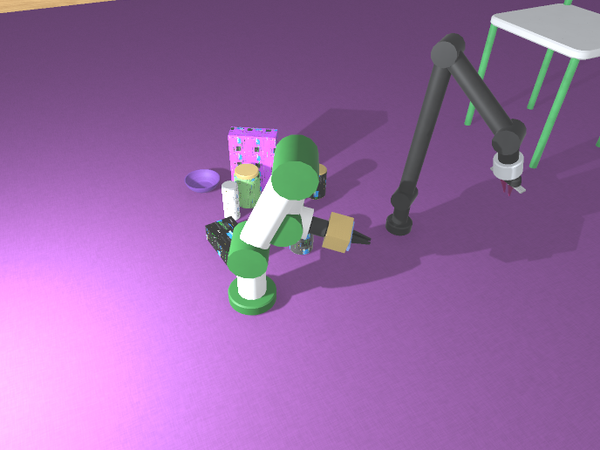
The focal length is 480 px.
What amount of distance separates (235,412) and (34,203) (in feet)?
3.599

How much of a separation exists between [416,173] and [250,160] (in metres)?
0.568

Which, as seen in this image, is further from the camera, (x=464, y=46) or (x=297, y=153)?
(x=464, y=46)

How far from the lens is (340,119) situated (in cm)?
219.9

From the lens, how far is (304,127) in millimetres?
2131

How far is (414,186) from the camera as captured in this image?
4.855ft

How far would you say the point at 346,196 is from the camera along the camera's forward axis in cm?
174.6

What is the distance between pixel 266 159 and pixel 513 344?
0.950m

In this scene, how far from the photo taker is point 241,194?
1638mm

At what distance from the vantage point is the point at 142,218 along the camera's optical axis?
1.628 metres

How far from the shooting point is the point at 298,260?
148.7cm

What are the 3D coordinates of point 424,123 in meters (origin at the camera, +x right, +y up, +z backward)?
(0.340, 0.278, -1.334)

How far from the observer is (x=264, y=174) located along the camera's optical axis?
1706 mm

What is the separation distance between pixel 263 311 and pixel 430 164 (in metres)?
0.984

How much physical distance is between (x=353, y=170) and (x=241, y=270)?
0.817 m

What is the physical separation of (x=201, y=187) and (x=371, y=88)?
1.138 m

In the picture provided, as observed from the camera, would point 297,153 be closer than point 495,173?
Yes

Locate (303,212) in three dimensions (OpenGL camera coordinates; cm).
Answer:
(0.9, 3.1, -118.3)

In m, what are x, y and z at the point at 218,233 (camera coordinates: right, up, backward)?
(-0.252, -0.026, -1.489)

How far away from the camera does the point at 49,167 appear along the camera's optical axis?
185.7cm
